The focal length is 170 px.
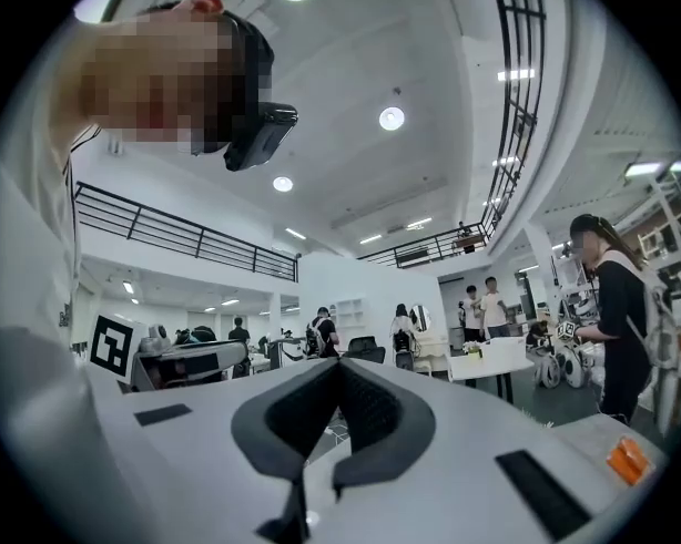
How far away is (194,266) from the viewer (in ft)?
9.323

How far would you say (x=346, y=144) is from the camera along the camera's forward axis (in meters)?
4.140

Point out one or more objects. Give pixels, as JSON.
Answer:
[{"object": "white table", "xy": [499, 362]}]

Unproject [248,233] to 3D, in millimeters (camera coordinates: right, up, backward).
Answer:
(-2724, 1170, -4592)

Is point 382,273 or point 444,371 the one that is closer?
point 444,371

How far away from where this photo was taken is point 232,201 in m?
4.402

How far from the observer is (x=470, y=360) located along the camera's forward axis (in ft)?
4.289

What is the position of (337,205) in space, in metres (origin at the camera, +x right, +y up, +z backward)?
(-0.114, 2.675, -6.481)

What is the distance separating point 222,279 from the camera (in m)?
3.266

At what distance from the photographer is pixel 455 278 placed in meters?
5.033

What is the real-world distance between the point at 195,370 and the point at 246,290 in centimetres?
444.5

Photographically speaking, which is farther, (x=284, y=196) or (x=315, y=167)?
(x=284, y=196)

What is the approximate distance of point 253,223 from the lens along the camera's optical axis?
482.1 centimetres

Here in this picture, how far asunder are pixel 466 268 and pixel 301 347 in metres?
4.918

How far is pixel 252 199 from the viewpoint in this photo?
5106mm

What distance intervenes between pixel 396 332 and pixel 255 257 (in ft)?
13.161

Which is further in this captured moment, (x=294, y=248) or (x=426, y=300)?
(x=294, y=248)

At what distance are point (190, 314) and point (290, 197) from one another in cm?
671.6
